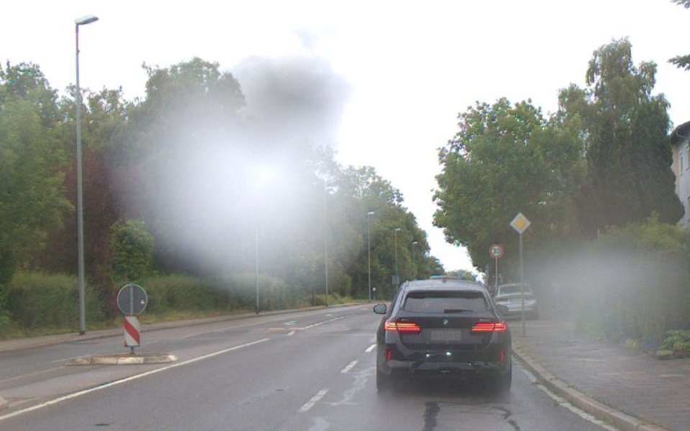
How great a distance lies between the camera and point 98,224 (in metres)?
46.3

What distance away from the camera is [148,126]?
69773mm

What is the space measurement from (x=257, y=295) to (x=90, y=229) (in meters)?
33.3

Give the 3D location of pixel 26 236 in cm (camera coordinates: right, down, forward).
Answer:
(-1012, 67, 3814)

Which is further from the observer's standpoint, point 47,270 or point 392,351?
point 47,270

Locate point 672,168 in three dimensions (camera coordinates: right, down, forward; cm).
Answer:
(1879, -259, 6544)

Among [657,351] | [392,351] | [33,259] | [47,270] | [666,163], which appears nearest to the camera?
[392,351]

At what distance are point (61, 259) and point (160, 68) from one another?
87.6 ft

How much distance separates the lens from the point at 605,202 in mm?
56529

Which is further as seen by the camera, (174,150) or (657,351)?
(174,150)

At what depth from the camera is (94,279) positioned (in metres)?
47.3

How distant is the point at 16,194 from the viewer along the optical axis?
121 ft

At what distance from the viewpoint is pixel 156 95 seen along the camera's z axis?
70.7 metres

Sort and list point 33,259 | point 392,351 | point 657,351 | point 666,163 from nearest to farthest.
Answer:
point 392,351 → point 657,351 → point 33,259 → point 666,163

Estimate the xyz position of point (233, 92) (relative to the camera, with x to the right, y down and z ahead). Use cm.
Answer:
(-659, -703, 7064)

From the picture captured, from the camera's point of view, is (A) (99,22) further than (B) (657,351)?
Yes

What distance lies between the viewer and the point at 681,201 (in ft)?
178

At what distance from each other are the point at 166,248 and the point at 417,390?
55.9 m

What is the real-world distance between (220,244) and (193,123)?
6.61 m

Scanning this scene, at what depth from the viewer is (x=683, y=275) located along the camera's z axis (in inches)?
809

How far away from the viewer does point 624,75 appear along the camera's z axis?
77.9m

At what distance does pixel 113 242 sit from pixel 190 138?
16.4 meters

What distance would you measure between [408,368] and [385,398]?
54 cm
